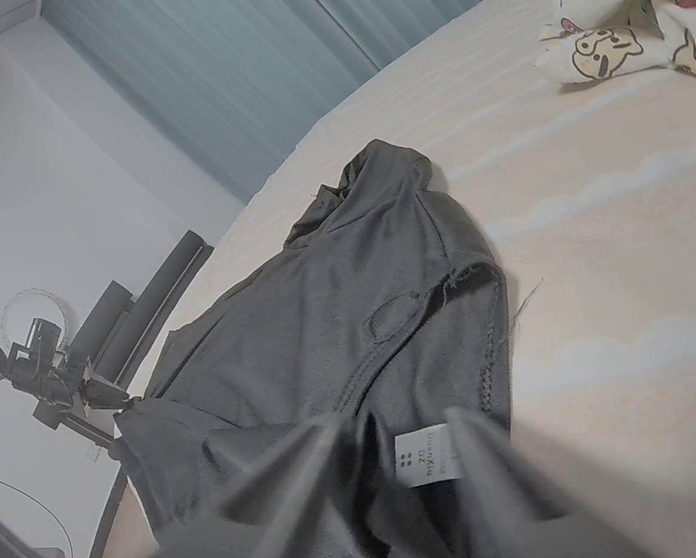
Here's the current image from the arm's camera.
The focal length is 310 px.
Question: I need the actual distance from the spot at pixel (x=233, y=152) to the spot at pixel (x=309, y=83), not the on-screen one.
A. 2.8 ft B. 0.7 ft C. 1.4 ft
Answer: A

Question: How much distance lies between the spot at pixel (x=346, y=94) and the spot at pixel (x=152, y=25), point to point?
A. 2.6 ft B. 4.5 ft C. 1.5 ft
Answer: B

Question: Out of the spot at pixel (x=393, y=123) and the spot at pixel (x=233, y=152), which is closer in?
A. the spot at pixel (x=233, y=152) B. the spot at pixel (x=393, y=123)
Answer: B

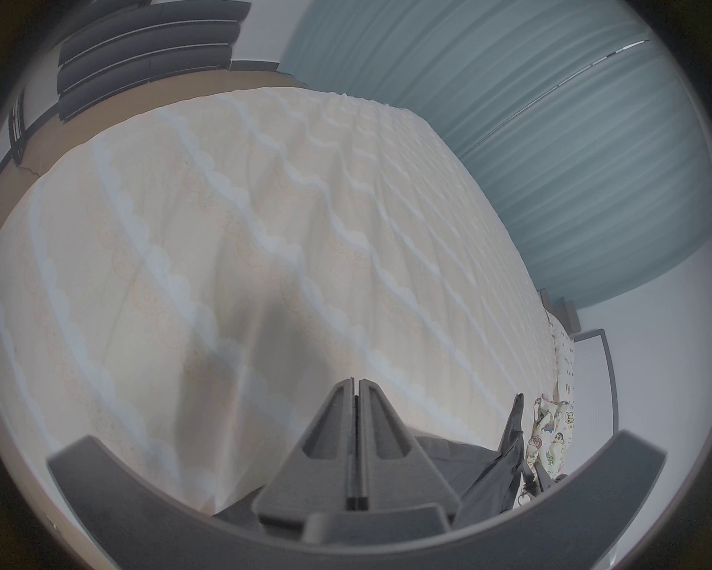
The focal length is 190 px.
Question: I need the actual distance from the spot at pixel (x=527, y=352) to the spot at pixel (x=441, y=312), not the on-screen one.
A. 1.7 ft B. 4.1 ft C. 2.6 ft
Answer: A

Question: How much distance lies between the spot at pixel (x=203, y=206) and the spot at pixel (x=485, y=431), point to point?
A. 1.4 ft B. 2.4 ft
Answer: A

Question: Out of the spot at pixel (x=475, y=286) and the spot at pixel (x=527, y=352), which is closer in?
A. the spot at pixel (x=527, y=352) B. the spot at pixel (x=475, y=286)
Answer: B

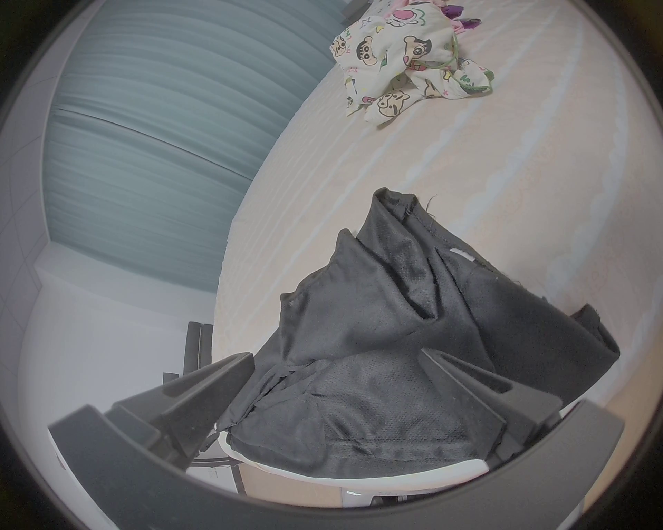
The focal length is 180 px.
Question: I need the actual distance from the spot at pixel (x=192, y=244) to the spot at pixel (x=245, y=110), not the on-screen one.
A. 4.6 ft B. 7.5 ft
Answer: A

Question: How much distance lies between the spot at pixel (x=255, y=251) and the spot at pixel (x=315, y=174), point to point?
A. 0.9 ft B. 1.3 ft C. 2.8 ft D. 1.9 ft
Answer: A

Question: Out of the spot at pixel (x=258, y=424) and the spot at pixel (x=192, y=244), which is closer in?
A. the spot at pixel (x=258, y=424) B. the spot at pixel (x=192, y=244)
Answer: A

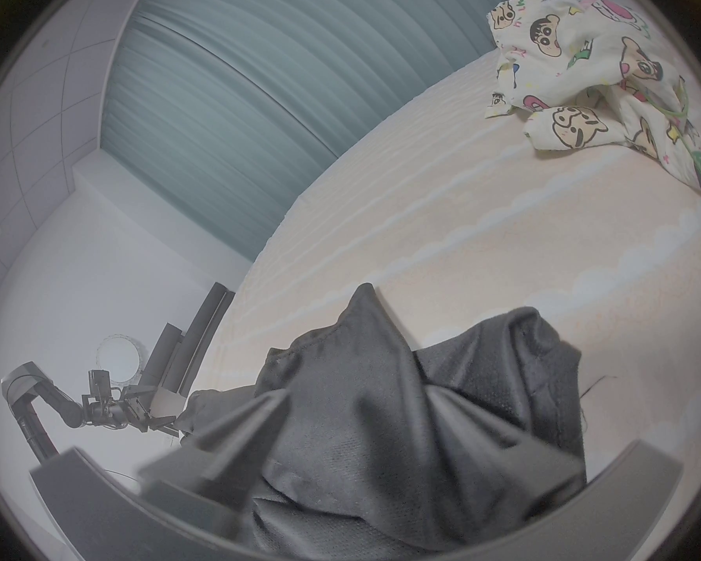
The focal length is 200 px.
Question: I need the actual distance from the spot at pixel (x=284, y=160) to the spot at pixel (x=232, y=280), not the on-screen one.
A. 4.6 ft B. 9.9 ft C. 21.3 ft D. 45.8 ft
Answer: A

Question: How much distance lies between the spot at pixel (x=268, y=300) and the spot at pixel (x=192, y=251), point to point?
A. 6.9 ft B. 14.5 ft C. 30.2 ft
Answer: A

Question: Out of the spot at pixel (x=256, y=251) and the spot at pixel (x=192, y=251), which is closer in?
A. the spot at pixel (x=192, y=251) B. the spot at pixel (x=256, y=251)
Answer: A

